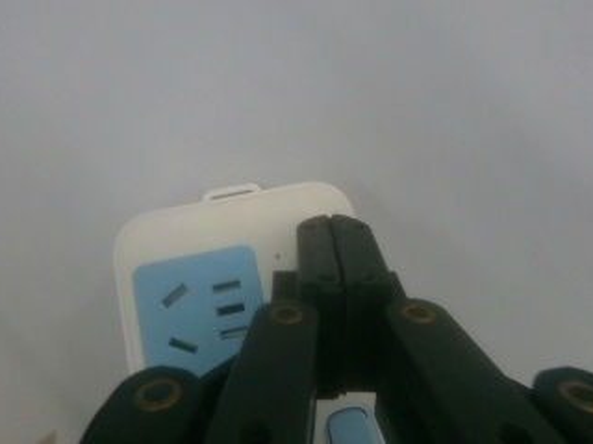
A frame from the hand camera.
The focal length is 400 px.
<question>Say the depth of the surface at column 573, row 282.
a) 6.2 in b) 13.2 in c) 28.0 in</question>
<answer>a</answer>
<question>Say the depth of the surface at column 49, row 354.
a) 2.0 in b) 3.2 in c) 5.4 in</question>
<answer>c</answer>
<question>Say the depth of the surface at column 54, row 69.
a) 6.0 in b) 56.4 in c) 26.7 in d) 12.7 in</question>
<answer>a</answer>
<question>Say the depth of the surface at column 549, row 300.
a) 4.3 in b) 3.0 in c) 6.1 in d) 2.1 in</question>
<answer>c</answer>
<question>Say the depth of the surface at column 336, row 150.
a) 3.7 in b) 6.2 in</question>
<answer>b</answer>
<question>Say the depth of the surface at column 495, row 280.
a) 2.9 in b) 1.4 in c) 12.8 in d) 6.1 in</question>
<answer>d</answer>
